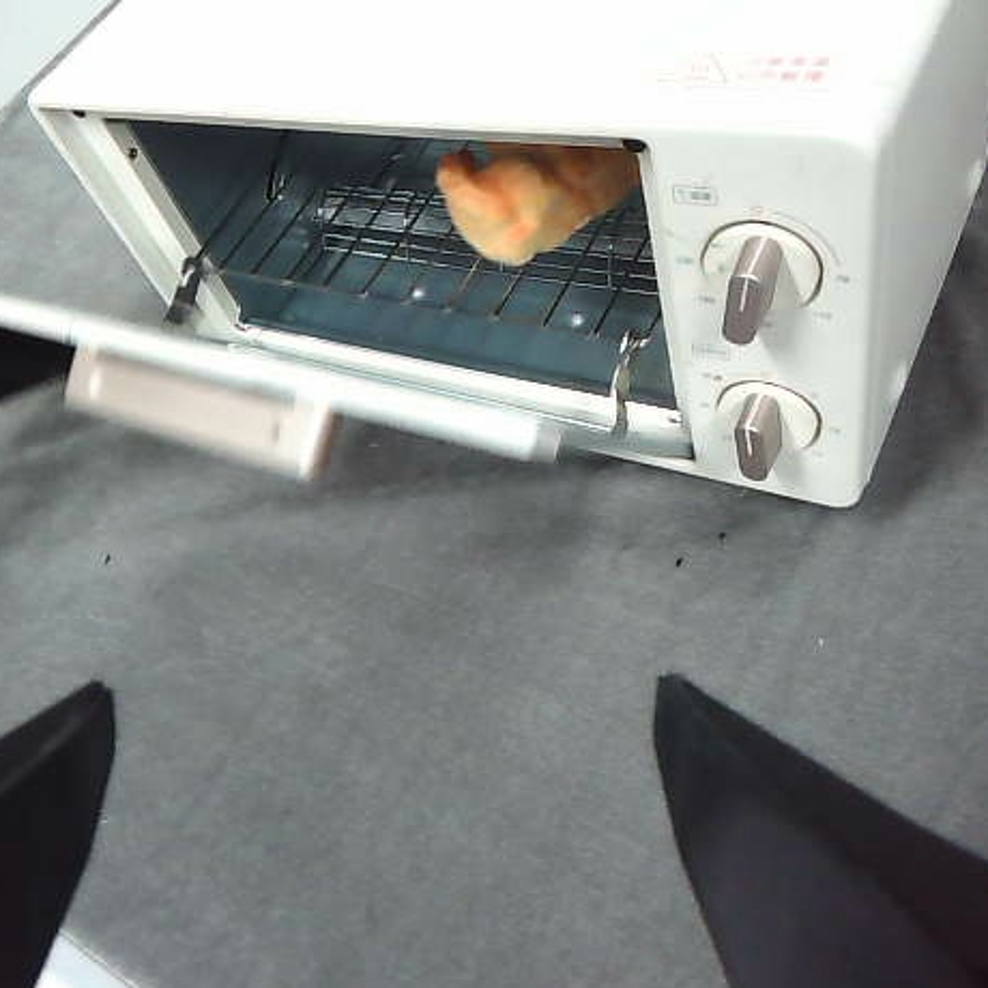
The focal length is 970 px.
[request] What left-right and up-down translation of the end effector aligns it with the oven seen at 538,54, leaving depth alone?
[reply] Right 5.1 centimetres, up 8.7 centimetres
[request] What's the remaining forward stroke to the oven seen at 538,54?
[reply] About 24.8 centimetres
